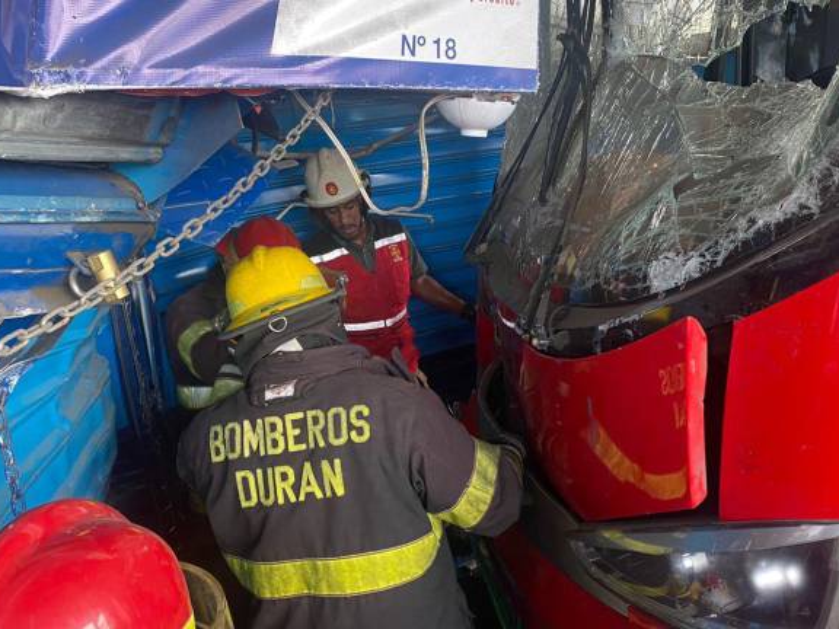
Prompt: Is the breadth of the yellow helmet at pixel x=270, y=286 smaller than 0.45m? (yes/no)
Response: yes

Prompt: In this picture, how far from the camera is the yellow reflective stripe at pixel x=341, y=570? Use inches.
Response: About 89.5in from the camera.

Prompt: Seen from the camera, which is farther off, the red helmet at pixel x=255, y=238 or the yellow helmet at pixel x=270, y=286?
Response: Looks like the red helmet.

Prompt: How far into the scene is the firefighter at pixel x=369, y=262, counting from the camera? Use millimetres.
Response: The firefighter at pixel x=369, y=262 sits about 3750mm away.

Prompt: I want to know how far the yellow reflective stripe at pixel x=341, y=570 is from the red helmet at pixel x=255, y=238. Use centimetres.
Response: Close to 135.3cm.

